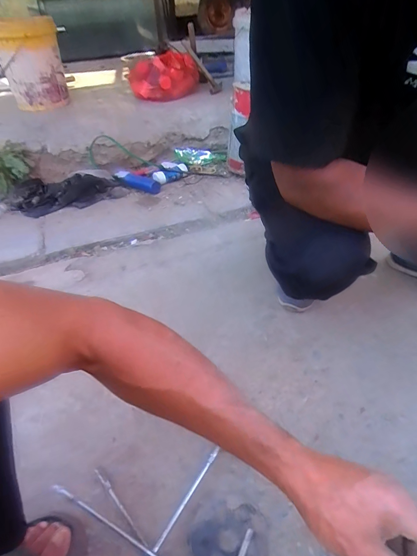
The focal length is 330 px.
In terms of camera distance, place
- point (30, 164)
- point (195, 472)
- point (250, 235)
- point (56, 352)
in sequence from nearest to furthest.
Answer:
1. point (56, 352)
2. point (195, 472)
3. point (250, 235)
4. point (30, 164)

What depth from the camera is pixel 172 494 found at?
52.4 centimetres

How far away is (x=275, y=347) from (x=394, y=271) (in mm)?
437

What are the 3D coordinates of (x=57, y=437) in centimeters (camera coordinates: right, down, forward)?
(-28.8, 30.2, 62.1)

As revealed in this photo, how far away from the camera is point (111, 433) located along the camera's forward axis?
621mm

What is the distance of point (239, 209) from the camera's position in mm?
1289

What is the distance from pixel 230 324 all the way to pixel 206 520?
0.409 m

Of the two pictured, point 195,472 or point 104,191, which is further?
point 104,191

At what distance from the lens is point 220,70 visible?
6.213ft

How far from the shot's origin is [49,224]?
1.312m

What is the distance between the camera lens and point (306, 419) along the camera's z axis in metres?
0.613

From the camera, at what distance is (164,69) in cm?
158.1

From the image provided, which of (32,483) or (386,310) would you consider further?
(386,310)

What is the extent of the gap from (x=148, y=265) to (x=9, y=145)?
0.934 m

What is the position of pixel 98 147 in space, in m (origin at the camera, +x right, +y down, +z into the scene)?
(-0.497, -0.588, 1.477)

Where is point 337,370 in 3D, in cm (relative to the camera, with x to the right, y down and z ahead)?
(27.1, 19.4, 68.7)

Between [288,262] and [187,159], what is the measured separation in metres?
1.241

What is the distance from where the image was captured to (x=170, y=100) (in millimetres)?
1750

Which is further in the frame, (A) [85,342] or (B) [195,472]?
(B) [195,472]

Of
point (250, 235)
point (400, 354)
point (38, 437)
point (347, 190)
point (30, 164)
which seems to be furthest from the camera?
point (30, 164)

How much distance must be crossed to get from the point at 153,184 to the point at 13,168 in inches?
23.80

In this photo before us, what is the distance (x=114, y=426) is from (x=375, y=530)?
49.6 centimetres

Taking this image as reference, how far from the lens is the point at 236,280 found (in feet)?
3.064
